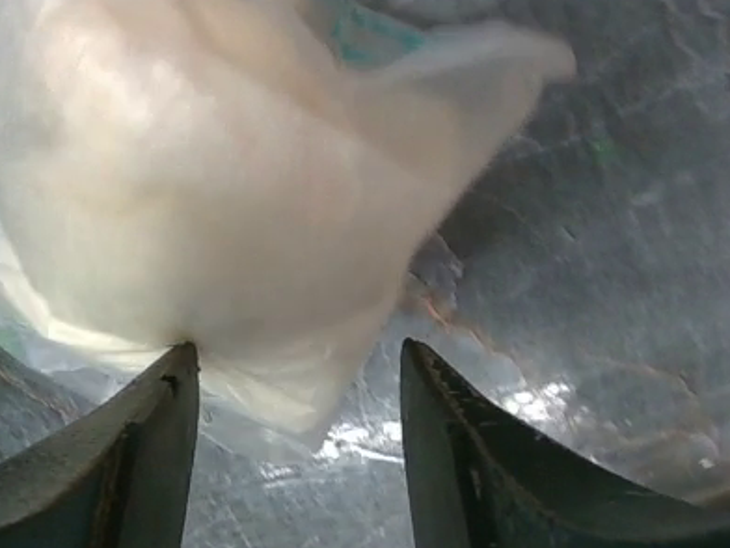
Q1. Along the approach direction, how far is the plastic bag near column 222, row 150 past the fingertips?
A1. 1.5 centimetres.

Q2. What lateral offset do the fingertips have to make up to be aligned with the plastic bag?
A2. 1.2 centimetres left.

